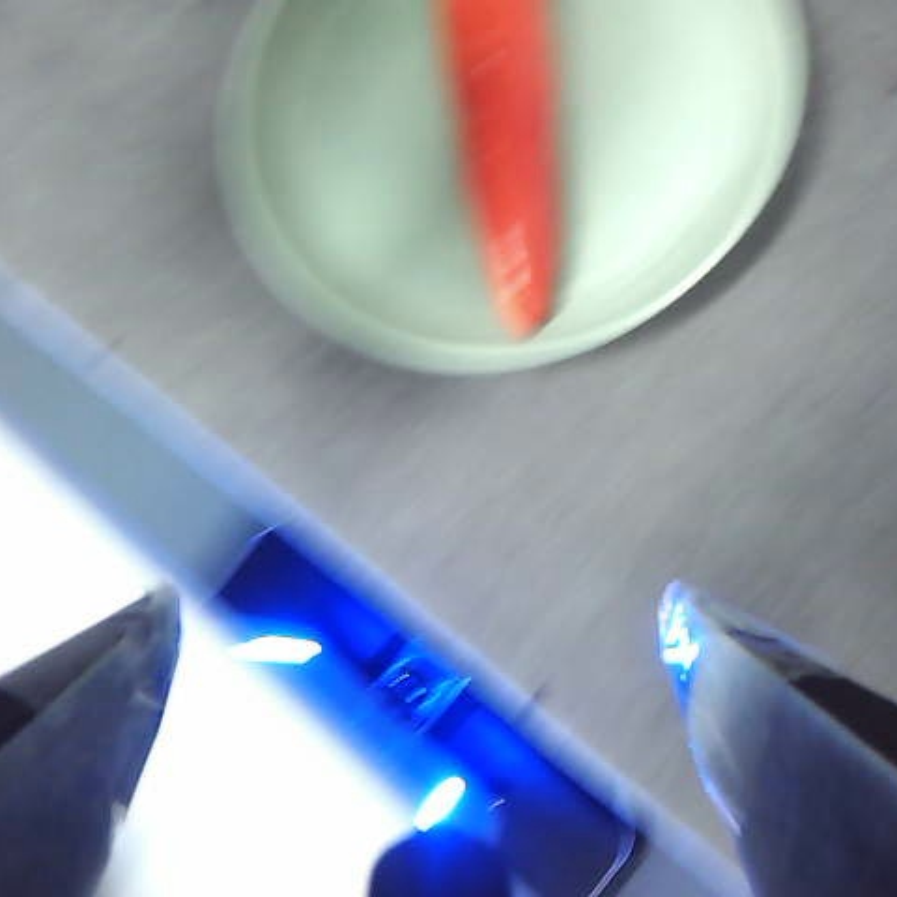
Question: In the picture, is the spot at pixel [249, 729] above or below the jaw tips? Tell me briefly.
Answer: The spot at pixel [249, 729] appears below the jaw tips in the picture.

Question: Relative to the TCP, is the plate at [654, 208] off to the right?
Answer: Yes

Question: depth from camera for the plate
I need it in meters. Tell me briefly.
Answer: Estimated at 0.30 m.

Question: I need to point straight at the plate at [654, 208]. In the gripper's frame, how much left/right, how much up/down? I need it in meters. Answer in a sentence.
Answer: Move the gripper 0.08 m to the right and 0.04 m up.

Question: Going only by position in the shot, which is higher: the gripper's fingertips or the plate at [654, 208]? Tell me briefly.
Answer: The plate at [654, 208] is higher in the shot.

